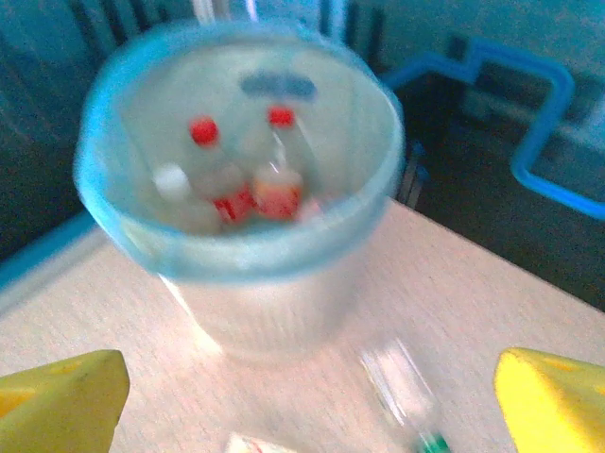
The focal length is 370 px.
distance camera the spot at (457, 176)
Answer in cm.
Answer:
Measured from the camera, the spot at (457, 176) is 54.6 cm away.
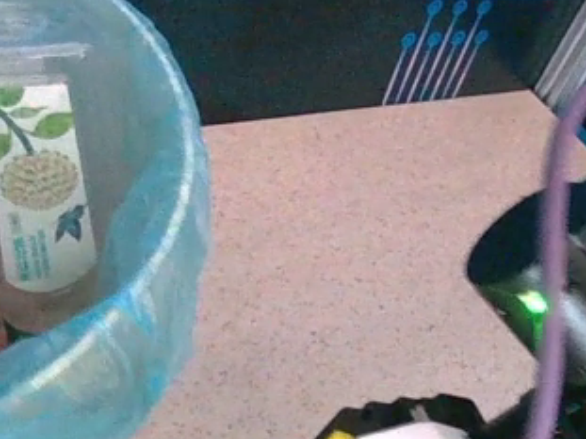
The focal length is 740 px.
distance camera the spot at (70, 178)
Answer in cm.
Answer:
Measured from the camera, the spot at (70, 178) is 26.0 cm away.
